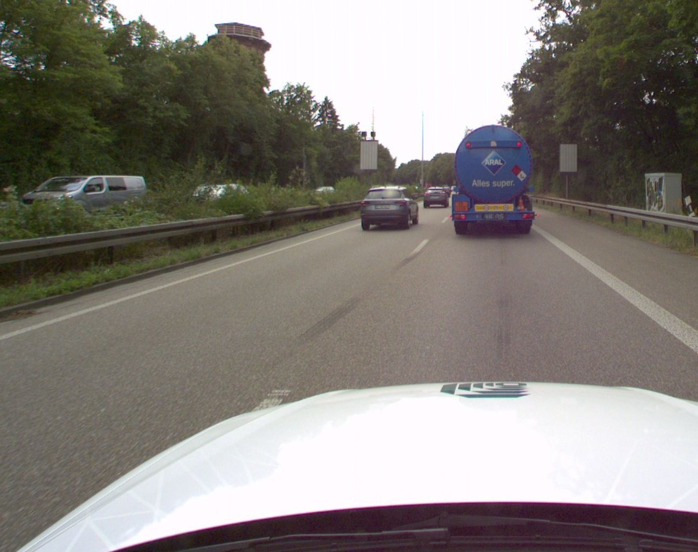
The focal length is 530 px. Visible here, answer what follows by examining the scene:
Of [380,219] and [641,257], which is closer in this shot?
[641,257]

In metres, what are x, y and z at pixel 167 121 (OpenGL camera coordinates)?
(-12.74, 11.30, -41.35)

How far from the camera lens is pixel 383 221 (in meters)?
18.1

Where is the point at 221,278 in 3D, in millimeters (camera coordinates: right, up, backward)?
(-2013, 14, -9771)

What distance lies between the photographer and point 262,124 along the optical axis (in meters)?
55.7

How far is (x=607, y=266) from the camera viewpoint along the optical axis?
28.9 feet

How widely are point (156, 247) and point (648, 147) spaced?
20.6 m

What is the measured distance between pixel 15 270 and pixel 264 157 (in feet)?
188

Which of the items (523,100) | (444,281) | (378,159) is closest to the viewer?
(444,281)

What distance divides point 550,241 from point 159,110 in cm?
3404

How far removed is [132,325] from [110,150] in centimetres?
3647

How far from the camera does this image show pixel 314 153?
233ft

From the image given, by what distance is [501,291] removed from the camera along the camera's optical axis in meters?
7.21

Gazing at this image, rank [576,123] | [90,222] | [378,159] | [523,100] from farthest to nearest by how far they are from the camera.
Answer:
[523,100] > [378,159] > [576,123] > [90,222]

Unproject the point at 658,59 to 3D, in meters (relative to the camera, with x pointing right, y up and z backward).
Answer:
(10.71, 7.31, -15.64)

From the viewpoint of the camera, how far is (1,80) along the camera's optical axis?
29.4m

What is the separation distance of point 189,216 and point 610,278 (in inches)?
408

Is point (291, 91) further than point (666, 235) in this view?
Yes

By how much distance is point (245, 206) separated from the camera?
16.2m

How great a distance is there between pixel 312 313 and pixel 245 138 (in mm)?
57107

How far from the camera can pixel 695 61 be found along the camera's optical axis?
55.6 ft

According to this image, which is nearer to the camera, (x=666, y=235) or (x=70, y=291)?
(x=70, y=291)

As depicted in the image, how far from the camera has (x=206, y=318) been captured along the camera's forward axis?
6.77 meters
